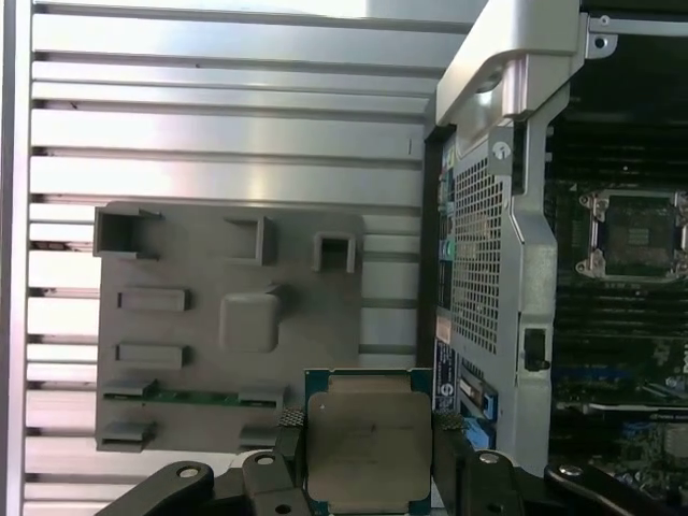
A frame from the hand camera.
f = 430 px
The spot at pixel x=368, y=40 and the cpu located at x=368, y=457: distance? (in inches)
13.3 in

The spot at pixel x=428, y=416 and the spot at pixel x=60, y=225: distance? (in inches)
14.0 in

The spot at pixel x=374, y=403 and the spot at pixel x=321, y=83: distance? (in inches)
11.8 in

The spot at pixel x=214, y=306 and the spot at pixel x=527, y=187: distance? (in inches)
10.1 in

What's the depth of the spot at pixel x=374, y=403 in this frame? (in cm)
14.1 cm

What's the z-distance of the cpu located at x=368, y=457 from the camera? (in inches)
5.5 in

